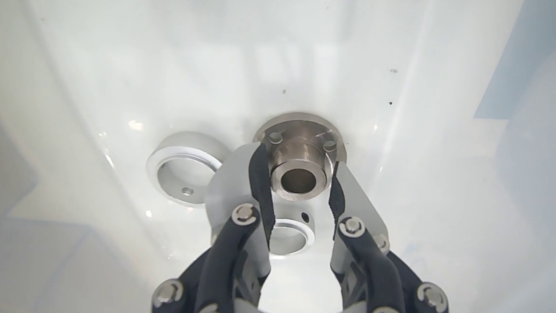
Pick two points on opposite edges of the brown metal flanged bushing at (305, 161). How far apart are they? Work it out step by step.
Physical span ~ 4.8 cm
Opposite edges: (288, 113), (318, 194)
Span in the image = sqrt((318 - 288)**2 + (194 - 113)**2) = 86 px
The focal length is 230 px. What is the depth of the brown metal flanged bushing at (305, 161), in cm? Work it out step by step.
Distance from the camera = focal length * physical span / span in the image = 230 * 4.8 / 86 = 12.8 cm
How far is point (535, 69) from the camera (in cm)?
11.0
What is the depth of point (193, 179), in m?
0.148
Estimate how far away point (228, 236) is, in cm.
8.0
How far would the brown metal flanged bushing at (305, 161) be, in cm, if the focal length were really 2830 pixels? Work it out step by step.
Distance from the camera = focal length * physical span / span in the image = 2830 * 4.8 / 86 = 158.0 cm
